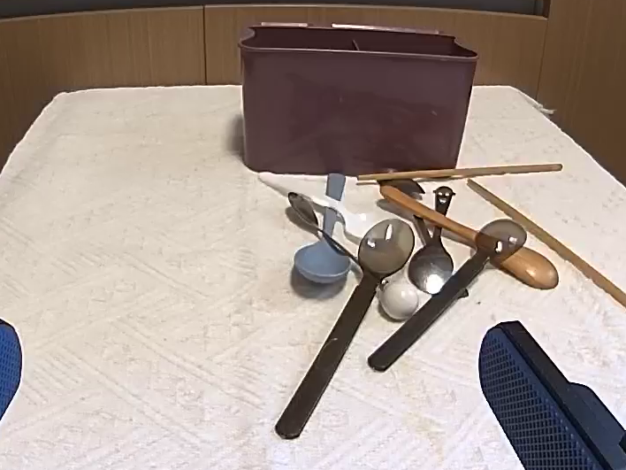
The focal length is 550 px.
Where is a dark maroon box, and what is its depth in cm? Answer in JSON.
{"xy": [332, 99], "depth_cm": 40.8}
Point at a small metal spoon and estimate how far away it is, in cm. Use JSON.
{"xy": [385, 247], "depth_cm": 31.5}
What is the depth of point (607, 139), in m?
0.69
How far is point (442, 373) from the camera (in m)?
0.25
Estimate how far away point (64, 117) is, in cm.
53.7
